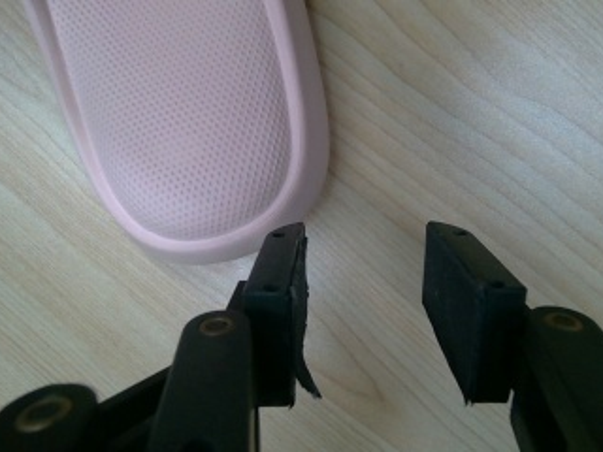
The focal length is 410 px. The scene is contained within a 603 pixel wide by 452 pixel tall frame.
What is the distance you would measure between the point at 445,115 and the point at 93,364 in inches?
6.86

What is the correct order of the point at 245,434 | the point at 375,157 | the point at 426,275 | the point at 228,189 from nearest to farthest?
1. the point at 245,434
2. the point at 426,275
3. the point at 228,189
4. the point at 375,157

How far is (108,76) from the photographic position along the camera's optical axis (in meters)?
0.136

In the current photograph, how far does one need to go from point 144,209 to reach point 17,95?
0.286 ft

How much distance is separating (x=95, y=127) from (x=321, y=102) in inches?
2.98

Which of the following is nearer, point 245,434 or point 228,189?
point 245,434

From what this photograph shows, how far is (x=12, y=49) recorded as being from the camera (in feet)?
0.569

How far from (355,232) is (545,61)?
9.6 cm

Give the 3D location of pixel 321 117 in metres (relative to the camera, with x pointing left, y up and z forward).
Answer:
(-0.007, 0.038, 0.143)

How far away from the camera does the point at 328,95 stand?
0.158m

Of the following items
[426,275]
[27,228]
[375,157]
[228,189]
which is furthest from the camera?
[27,228]

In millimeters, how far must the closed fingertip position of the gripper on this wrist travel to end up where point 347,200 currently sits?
50

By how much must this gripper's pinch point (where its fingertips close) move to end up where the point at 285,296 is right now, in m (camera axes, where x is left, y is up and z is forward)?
(0.020, -0.006, -0.038)

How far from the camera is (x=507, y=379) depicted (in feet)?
0.237

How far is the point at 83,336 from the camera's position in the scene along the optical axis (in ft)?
0.577

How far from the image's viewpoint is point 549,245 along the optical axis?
149mm

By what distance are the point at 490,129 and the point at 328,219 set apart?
7.1cm

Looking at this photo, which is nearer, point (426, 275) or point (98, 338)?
point (426, 275)

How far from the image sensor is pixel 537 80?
0.147 m

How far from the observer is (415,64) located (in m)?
0.153

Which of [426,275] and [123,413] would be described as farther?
[426,275]

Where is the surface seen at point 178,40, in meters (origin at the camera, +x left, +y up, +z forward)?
(0.039, 0.059, 0.132)

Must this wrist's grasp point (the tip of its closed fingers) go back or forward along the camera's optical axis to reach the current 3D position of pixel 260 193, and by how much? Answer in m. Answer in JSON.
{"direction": "forward", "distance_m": 0.022}

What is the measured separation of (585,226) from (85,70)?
0.185 m

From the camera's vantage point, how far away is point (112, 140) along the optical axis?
13.8 cm

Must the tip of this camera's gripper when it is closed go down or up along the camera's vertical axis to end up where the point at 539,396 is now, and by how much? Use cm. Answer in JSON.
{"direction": "down", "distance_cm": 1.9}

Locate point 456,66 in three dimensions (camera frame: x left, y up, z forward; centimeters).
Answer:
(-5.9, 6.0, 15.1)
